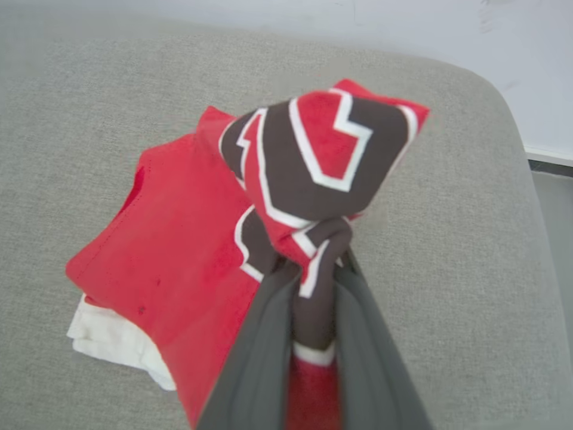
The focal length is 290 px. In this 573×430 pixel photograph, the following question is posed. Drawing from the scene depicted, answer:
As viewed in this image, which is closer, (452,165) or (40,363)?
(40,363)

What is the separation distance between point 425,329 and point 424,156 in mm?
157

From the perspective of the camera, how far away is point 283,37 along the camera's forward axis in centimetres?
34.6

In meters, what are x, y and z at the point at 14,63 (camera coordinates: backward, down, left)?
(-0.305, -0.156, 0.281)

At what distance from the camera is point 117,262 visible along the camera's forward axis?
18.2 centimetres

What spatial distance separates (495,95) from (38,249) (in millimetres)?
473

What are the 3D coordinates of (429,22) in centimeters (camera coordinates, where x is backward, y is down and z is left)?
(-42.7, -29.9, -22.0)

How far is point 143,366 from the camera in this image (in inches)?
7.56

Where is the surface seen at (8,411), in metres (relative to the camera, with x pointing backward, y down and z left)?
(-0.187, 0.125, 0.177)

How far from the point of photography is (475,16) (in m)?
0.406

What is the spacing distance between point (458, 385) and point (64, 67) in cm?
45.1

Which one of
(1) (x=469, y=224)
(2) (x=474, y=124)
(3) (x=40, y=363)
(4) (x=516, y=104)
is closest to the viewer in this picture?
(3) (x=40, y=363)

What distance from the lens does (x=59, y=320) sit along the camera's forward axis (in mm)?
204

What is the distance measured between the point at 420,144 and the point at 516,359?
0.647 ft

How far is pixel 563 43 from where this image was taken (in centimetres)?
40.7

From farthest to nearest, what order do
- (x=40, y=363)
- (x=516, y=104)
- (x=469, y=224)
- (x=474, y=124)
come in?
1. (x=516, y=104)
2. (x=474, y=124)
3. (x=469, y=224)
4. (x=40, y=363)

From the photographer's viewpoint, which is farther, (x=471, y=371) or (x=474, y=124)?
(x=474, y=124)

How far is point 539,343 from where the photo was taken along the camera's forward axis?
20.8 cm

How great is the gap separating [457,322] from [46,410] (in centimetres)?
28.6

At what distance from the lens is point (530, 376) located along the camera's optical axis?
19.8cm

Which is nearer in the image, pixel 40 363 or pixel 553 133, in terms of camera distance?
pixel 40 363

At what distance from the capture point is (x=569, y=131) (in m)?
0.547

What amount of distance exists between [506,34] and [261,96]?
0.421 meters
